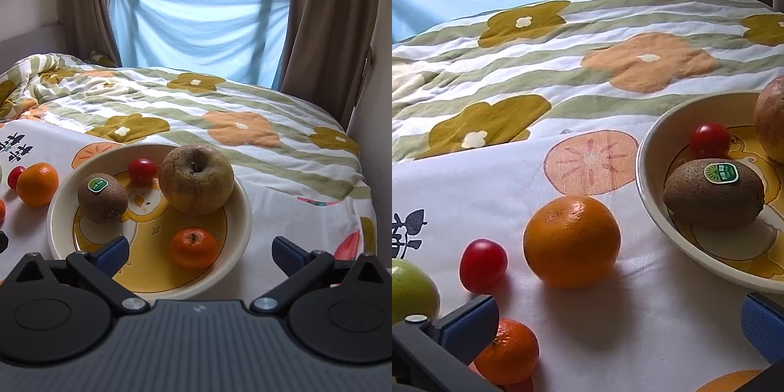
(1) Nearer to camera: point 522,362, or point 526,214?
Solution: point 522,362
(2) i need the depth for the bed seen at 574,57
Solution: 86.5 centimetres
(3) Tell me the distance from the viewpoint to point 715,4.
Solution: 103.4 centimetres
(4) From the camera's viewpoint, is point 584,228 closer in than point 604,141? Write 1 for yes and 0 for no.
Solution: 1
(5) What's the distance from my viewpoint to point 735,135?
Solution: 31.1 centimetres
